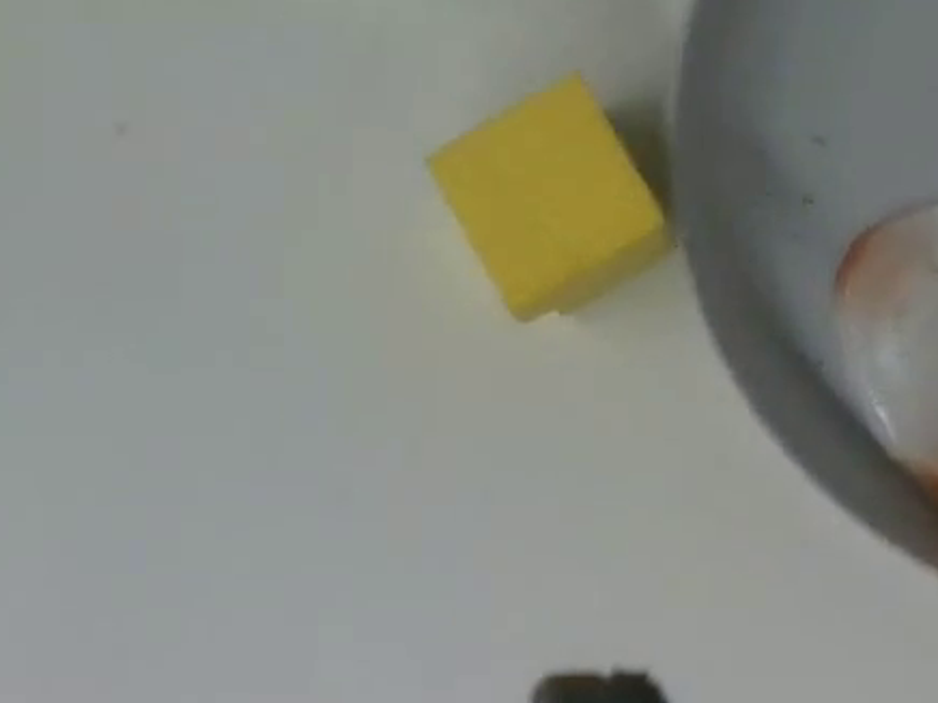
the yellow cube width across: 0.034 m.
